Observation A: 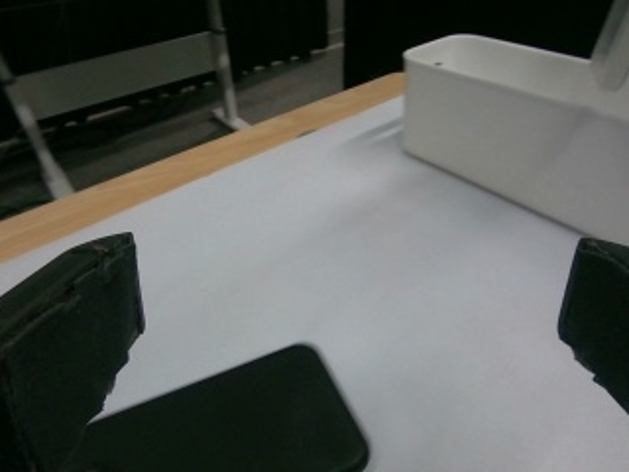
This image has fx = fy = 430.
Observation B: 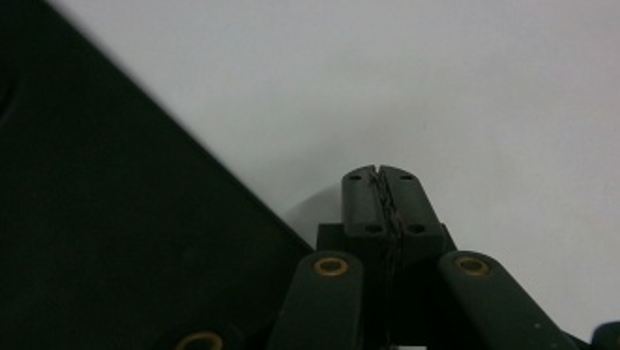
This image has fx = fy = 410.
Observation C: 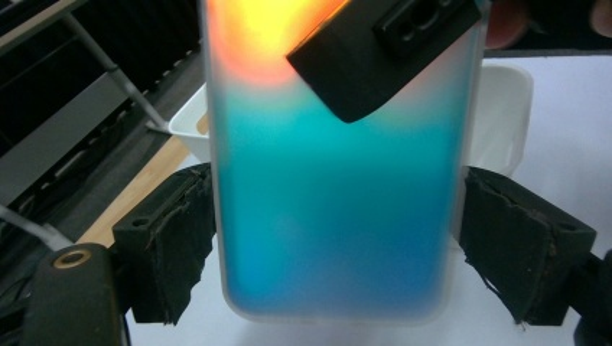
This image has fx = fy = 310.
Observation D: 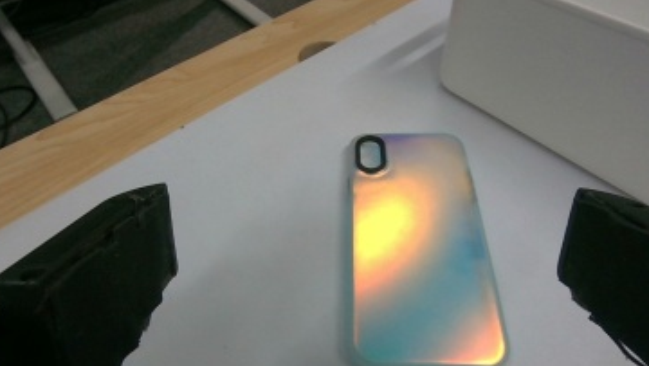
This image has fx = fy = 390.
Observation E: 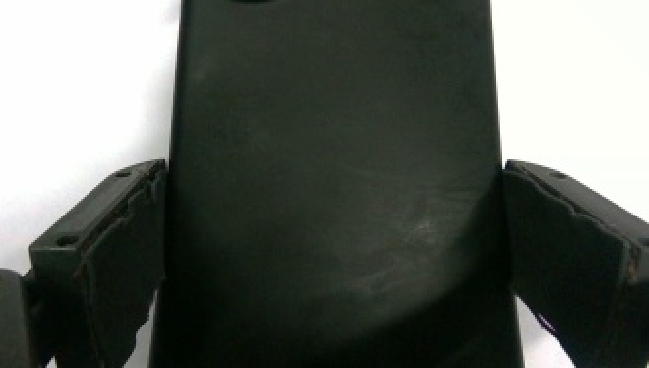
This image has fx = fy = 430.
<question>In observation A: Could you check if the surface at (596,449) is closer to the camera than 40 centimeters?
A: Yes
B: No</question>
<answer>A</answer>
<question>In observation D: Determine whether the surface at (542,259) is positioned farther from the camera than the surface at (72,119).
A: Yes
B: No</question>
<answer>B</answer>
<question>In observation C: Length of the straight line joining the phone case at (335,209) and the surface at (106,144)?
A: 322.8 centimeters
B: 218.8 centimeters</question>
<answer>B</answer>
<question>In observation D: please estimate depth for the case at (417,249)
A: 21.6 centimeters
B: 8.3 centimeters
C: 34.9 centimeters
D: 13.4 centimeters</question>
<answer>A</answer>
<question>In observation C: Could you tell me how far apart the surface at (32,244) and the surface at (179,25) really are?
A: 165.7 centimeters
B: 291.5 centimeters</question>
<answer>A</answer>
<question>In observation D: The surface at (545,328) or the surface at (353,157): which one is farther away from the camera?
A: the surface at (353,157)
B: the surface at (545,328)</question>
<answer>A</answer>
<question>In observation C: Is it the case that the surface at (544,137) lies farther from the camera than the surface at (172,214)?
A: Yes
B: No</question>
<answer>A</answer>
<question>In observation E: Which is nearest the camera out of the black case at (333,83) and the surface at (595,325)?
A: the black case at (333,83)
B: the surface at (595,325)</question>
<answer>B</answer>
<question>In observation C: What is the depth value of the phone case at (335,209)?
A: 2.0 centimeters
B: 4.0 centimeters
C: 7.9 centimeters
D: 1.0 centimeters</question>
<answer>C</answer>
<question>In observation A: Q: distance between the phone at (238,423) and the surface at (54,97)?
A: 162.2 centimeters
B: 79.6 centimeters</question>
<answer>A</answer>
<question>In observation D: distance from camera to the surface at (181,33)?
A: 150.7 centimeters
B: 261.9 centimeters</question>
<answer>A</answer>
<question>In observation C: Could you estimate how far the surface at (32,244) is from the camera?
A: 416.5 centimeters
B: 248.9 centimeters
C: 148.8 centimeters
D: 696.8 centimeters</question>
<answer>C</answer>
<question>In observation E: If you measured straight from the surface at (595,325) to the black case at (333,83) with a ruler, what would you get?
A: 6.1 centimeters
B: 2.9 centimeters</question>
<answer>A</answer>
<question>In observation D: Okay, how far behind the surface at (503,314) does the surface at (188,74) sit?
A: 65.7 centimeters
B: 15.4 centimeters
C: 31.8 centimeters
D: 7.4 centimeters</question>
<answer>B</answer>
